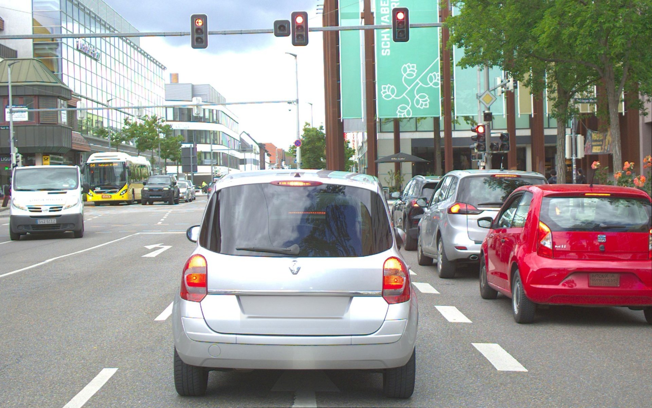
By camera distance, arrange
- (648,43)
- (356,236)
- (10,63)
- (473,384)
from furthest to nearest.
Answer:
(10,63)
(648,43)
(473,384)
(356,236)

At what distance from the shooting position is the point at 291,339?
746 cm

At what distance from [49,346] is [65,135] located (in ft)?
212

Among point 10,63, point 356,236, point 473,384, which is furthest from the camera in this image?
point 10,63

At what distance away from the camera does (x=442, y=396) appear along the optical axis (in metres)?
8.24

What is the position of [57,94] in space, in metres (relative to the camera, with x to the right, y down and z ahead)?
(-16.83, -6.60, 73.42)

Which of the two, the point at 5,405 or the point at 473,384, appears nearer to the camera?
the point at 5,405

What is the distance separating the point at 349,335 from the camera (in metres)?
7.46

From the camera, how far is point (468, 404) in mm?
7921

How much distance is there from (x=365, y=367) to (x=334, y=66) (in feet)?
238

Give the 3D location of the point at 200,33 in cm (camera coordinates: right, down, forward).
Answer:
(-376, -503, 3552)

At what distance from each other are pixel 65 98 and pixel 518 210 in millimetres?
63148

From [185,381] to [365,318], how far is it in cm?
128

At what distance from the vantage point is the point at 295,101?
66.0 metres

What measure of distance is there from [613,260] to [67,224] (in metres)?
21.0

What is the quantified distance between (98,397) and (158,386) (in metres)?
0.61

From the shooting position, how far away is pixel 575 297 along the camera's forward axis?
11.7 meters

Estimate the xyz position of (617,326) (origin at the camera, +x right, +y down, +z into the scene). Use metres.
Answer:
(3.04, 1.31, 12.06)

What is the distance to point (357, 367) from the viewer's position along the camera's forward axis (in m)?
7.49

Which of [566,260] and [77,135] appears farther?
[77,135]

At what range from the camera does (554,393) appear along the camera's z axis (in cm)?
835

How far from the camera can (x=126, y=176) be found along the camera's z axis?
73571 millimetres

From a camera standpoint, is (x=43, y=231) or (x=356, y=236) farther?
(x=43, y=231)
